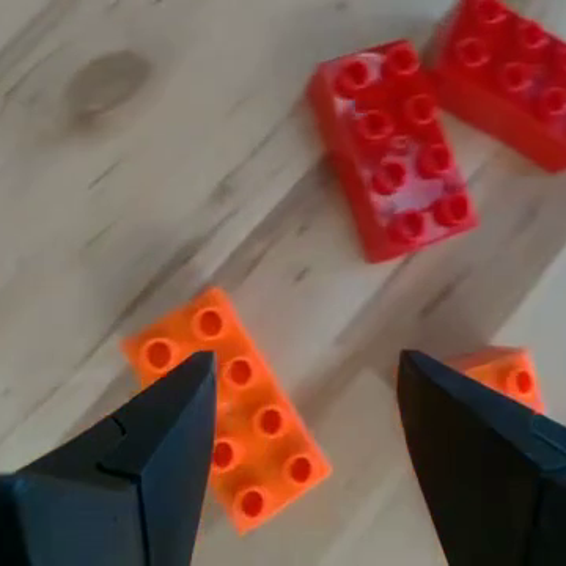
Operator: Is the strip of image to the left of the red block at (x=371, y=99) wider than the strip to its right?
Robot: yes
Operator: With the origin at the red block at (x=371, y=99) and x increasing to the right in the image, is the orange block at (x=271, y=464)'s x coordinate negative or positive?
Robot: negative
